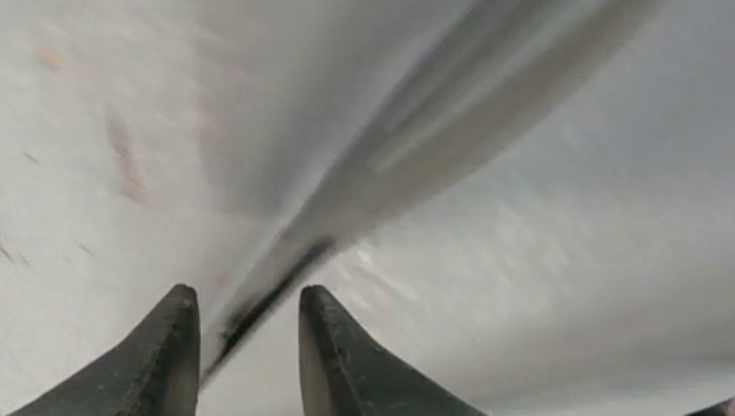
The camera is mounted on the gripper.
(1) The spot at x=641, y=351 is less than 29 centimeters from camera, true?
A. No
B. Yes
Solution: B
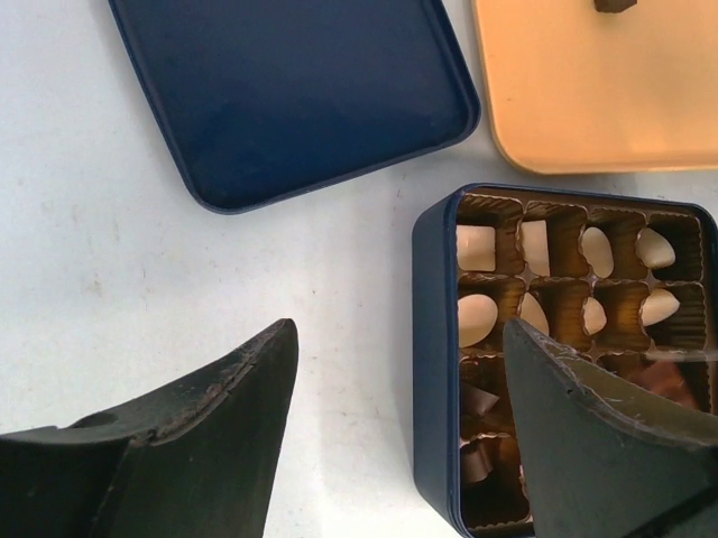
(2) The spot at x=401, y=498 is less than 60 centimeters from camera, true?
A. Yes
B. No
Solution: A
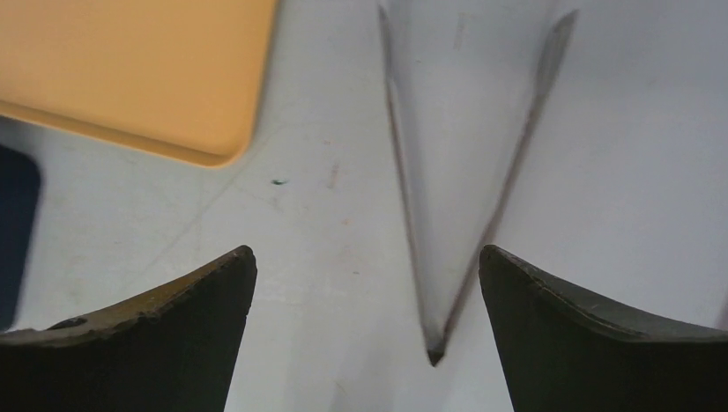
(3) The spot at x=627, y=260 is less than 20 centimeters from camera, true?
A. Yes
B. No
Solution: B
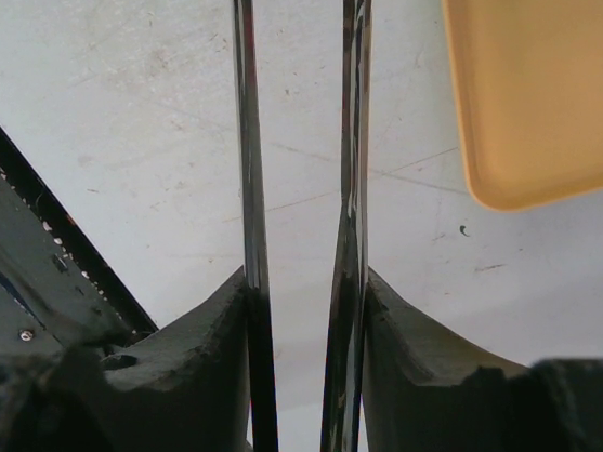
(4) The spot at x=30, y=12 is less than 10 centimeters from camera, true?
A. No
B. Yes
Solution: A
